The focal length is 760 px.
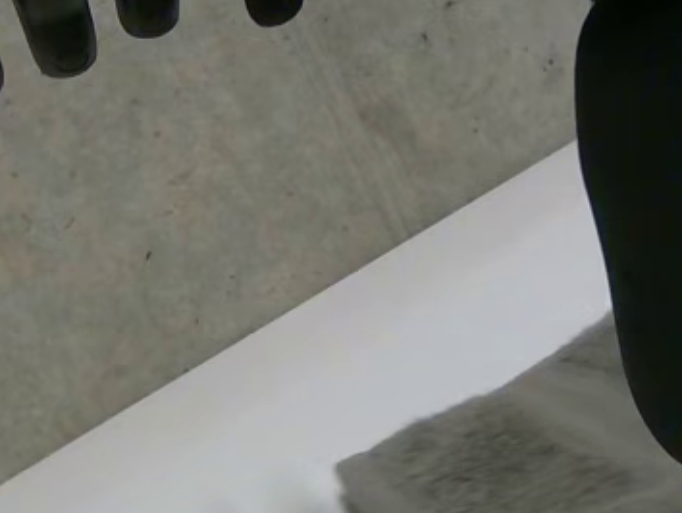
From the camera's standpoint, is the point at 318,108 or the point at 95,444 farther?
the point at 318,108

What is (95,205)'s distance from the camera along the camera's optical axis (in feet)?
1.928

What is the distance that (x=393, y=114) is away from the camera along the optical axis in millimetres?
682

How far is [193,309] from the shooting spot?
0.619 meters

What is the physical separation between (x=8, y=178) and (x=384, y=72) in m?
0.326

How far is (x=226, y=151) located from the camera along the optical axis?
62.6 cm

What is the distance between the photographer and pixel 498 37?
71.9 centimetres

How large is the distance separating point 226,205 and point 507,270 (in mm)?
245

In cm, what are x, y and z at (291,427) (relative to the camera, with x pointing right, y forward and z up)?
(-2.7, 41.0, -9.4)

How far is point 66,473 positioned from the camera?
1.676 feet

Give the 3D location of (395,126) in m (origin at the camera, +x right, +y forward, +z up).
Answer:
(0.048, 0.683, 0.114)

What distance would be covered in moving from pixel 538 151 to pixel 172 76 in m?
0.351

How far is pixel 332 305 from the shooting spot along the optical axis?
60.7 centimetres

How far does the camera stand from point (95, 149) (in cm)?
58.6

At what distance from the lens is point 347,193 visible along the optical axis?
66.8 cm

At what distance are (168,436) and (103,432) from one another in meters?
0.109

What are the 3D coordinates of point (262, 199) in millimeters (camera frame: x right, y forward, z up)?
(-66, 639, 47)

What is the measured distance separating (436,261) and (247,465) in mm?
267

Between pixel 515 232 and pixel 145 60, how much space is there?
31.5 cm

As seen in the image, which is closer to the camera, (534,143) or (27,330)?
(27,330)

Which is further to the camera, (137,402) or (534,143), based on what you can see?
(534,143)
